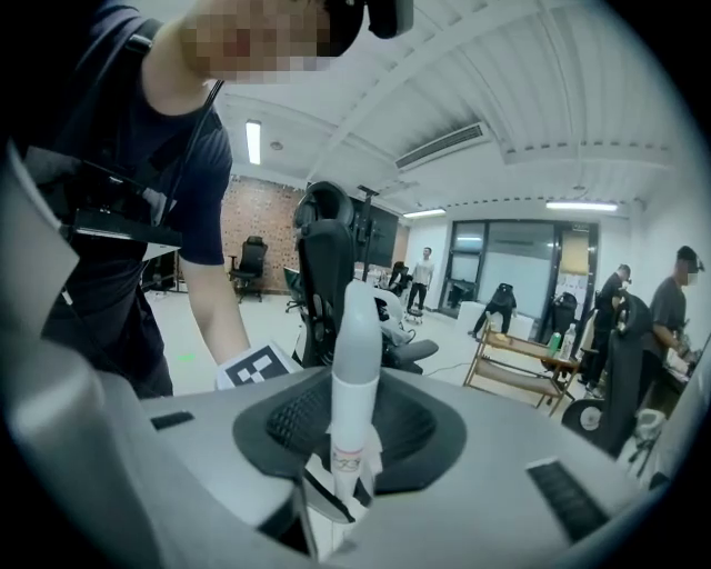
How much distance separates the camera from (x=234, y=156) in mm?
2525

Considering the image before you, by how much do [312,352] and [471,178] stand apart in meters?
3.63

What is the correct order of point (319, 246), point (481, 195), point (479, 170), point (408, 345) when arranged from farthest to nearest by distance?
point (481, 195) > point (479, 170) > point (408, 345) > point (319, 246)

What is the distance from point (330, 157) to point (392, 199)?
203.4cm

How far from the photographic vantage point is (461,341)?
2469mm

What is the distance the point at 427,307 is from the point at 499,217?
115.68 inches

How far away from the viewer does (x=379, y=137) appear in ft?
6.65

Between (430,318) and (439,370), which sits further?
(430,318)

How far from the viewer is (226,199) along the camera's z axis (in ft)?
8.98

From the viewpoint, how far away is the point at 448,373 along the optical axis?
60.88 inches

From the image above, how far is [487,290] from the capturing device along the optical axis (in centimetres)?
334.7

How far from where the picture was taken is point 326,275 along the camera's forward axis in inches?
22.13

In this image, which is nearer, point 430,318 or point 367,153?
point 367,153

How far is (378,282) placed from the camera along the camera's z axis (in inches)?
150.63

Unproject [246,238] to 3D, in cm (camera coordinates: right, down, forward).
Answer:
(-225.9, -92.7, 310.0)

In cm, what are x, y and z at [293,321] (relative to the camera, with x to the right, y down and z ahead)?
(-88.4, 57.5, 235.0)

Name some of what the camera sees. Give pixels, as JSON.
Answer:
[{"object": "round-topped white handle", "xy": [357, 332]}]

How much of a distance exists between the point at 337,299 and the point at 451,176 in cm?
342.2
